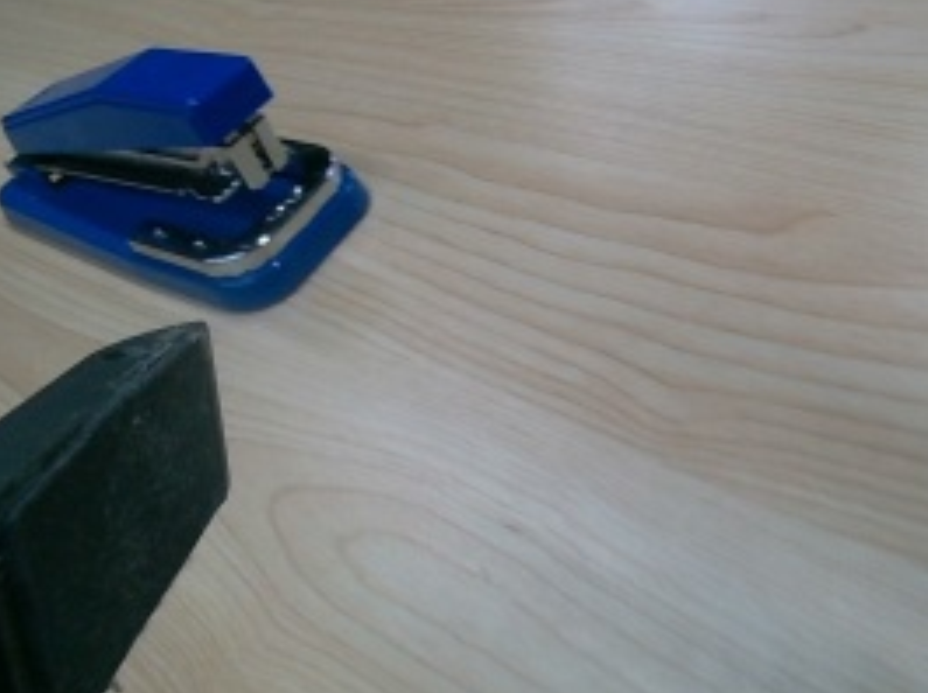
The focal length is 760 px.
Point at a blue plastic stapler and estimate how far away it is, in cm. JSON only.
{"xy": [162, 183], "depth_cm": 22.0}
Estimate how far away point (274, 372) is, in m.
0.194
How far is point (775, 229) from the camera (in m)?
0.196
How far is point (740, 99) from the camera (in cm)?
23.9
